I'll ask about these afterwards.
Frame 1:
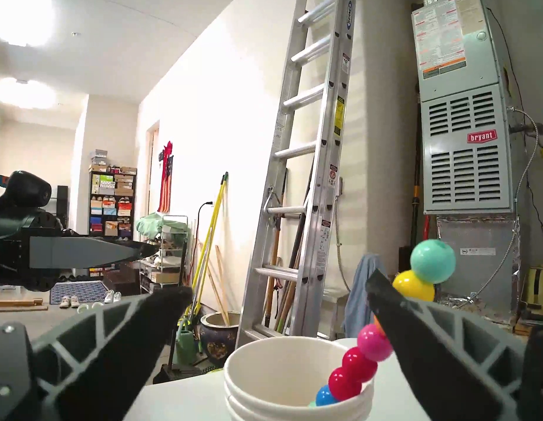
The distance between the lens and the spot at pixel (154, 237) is 10.3 ft.
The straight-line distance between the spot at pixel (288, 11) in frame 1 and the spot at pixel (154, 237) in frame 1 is 8.3 ft.
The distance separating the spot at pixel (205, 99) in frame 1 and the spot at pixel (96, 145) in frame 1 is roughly 10.3 ft.
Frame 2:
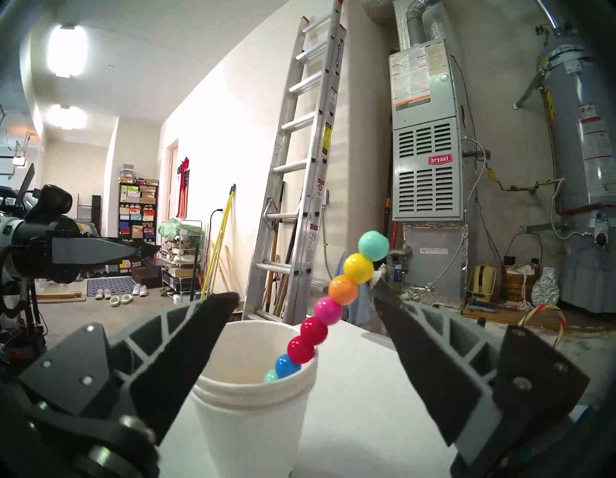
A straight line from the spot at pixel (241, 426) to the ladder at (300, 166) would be 4.3 ft long.
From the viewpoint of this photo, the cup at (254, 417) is 0.4 ft away.
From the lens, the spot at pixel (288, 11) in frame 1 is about 6.6 ft away.
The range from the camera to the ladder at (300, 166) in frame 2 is 4.4 ft.
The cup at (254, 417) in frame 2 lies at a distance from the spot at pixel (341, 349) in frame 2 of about 1.0 ft.
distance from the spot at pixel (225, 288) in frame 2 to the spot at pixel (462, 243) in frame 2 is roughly 7.1 ft
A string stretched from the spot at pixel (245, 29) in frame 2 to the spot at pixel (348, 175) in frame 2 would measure 7.5 ft.
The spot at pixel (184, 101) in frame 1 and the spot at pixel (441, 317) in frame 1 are 12.6 ft apart.
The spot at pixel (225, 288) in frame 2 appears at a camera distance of 8.0 ft.
